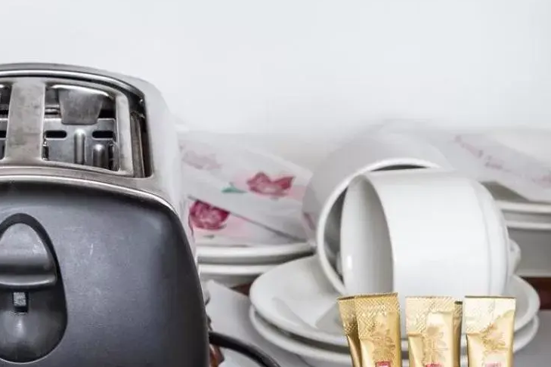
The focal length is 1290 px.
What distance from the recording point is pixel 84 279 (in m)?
0.65

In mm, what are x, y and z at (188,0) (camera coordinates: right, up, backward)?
(-86, 182, -1281)

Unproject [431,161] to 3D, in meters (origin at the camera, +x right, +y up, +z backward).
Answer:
(0.12, 0.02, -1.00)

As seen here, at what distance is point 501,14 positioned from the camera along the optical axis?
1.29m

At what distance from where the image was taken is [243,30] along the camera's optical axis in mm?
1294

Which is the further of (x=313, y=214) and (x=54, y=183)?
(x=313, y=214)

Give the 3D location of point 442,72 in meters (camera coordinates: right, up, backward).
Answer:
(0.17, 0.11, -1.31)

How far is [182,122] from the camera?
4.34ft

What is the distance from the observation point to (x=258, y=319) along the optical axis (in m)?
0.97

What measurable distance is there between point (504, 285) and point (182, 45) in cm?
51

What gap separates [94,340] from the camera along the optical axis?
653mm

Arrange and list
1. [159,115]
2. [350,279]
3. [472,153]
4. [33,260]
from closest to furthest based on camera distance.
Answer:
[33,260] < [159,115] < [350,279] < [472,153]

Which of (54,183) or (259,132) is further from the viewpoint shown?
(259,132)

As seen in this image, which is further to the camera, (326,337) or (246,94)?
(246,94)

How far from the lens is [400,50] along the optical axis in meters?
1.30

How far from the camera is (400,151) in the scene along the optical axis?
39.5 inches

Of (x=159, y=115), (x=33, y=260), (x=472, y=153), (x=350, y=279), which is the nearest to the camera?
(x=33, y=260)

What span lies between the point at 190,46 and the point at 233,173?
6.5 inches

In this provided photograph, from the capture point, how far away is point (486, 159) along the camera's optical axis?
1177mm

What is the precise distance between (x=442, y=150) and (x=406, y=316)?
0.52m

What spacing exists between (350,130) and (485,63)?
0.15 metres

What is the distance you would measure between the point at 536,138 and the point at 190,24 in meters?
0.36

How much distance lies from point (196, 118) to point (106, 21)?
0.44 feet
